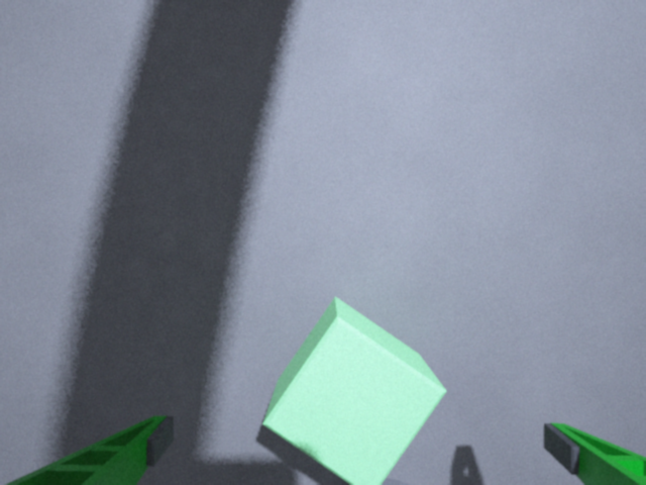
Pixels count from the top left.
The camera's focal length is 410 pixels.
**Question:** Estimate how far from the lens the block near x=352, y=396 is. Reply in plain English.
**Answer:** I'd estimate 5.1 inches.

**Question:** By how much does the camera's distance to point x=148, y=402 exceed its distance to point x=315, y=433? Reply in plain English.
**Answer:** Point x=148, y=402 is 1.7 inches farther back.

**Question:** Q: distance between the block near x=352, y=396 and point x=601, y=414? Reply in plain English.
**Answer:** ~4.6 inches

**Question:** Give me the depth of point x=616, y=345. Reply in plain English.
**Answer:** Close to 6.7 inches.

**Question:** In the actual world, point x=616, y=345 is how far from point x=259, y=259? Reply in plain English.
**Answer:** It comes to 6.0 inches.

